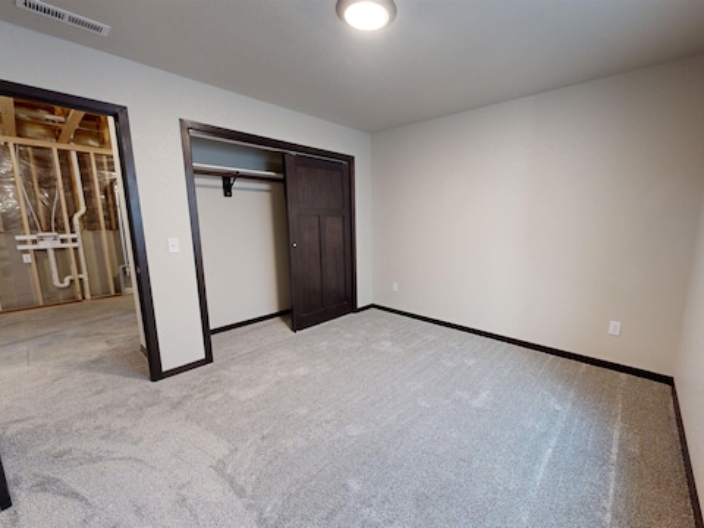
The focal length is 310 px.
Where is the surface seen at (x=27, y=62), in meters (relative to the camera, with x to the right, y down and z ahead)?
(-1.82, -1.16, 2.06)

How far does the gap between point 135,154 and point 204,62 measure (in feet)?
2.67

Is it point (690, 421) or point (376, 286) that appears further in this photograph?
point (376, 286)

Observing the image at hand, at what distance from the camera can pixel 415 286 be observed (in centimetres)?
375

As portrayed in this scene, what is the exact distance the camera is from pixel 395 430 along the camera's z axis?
1848 mm

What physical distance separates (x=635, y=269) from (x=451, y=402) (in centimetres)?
174

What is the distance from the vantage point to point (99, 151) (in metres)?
5.23

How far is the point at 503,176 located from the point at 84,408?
3.70 metres

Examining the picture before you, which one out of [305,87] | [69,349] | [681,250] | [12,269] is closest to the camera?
[681,250]

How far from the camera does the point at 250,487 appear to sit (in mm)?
1567

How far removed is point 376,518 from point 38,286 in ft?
19.0

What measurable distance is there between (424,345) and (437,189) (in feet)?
5.48

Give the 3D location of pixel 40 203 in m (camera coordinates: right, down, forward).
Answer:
(-4.24, -0.85, 4.97)

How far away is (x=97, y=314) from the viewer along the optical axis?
459cm

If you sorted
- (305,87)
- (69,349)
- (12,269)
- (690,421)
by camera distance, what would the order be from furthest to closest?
(12,269) > (69,349) > (305,87) > (690,421)

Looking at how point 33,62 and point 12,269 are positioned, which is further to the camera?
point 12,269

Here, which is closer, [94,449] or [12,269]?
[94,449]

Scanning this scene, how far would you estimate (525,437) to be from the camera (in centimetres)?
168

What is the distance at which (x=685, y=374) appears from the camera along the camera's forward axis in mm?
1640

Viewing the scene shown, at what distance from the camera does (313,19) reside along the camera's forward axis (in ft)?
5.64

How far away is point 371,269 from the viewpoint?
428cm

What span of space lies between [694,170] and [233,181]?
13.1 feet

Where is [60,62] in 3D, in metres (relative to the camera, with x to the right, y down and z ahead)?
(-1.73, -1.23, 2.15)
